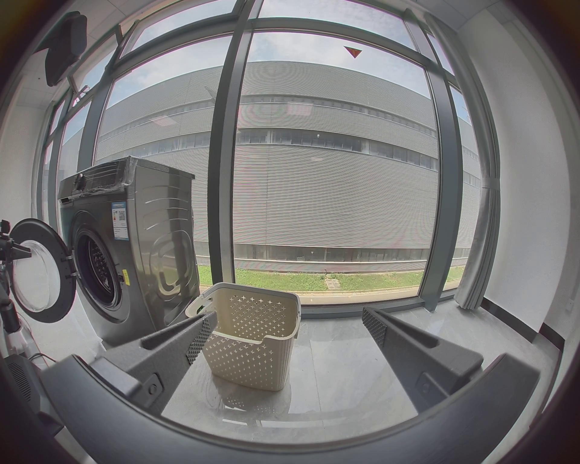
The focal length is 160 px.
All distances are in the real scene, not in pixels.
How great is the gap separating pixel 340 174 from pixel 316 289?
2.360 ft

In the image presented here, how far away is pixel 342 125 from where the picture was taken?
30.42 inches

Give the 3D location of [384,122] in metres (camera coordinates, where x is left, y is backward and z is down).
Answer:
(-0.594, -0.770, -0.686)

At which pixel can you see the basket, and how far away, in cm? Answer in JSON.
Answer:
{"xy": [254, 335], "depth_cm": 67.2}

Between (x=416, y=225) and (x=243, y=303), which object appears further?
(x=416, y=225)

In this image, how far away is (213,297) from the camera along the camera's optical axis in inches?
23.89

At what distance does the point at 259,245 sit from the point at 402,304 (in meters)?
1.135

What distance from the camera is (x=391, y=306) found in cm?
95.4

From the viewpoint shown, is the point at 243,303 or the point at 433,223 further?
the point at 433,223

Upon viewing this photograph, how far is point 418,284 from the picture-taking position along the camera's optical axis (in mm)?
1013

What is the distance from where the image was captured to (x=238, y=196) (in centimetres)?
84.5

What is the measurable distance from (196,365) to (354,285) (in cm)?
101.3

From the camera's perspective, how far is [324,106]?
74.3cm

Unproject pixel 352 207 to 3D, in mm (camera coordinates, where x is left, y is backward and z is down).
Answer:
(-370, -877, -143)

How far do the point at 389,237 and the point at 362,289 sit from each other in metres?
0.397

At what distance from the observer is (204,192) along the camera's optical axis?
0.795 m

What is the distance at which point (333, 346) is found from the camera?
2.295 feet
